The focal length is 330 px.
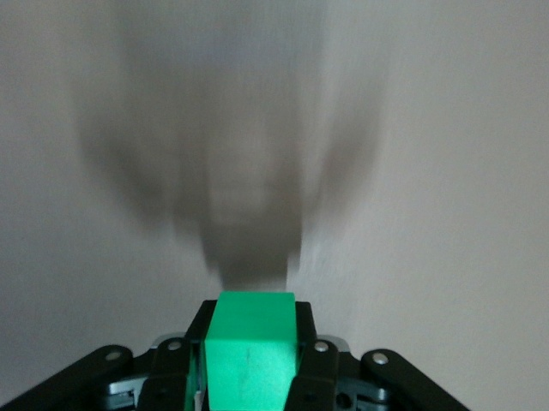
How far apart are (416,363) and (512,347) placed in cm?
5.9

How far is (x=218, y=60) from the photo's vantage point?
0.475 ft

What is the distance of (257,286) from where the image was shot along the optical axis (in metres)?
0.19

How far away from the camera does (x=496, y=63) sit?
0.467 ft

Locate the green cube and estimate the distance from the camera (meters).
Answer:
(250, 351), 0.119 meters

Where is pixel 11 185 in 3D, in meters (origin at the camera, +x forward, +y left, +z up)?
(0.170, 0.137, 0.012)

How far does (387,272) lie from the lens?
0.611 feet

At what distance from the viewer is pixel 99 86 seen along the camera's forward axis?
15.1 centimetres

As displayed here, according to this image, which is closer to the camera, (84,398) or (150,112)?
(84,398)

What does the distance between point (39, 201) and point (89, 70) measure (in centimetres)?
7.6

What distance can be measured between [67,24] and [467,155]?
0.623 feet

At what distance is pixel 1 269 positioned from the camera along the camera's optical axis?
0.620ft

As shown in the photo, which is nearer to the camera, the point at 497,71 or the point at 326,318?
the point at 497,71

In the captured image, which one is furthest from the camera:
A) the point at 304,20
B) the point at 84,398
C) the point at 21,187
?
the point at 21,187

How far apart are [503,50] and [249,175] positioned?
0.408ft

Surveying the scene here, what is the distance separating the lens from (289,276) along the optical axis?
188mm

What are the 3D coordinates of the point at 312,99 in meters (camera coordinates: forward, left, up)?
(0.151, -0.016, 0.050)

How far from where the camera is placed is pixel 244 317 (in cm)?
13.3
